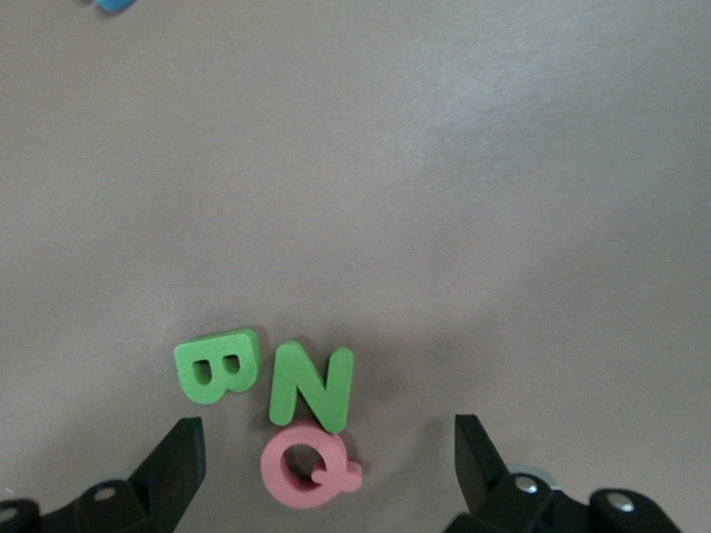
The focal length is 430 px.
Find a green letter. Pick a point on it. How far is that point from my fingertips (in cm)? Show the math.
Where the fingertips would meet: pixel (329, 424), depth ≈ 16.4 cm
Green letter: pixel (297, 376), depth ≈ 16.3 cm
Forward = object depth − fingertip depth = 16.3 − 16.4 = -0.1 cm
Right of the fingertips ≈ -1.2 cm
Down from the fingertips ≈ -1.9 cm
Distance = √(forward² + right² + down²) = √((-0.1)² + (-1.2)² + (-1.9)²) = 2.2 cm
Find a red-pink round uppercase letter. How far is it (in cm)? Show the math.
Location: (337, 474)
Edge pixels: (265, 482), (345, 448)
Span in the image = √((345 − 265)² + (482 − 448)²) = 87 px
Actual span ≈ 3.4 cm
Distance from the camera = focal length × actual span / span in the image = 430 × 3.4 / 87 = 16.8 cm
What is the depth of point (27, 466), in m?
0.180
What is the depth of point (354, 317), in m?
0.168
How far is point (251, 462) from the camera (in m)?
0.174
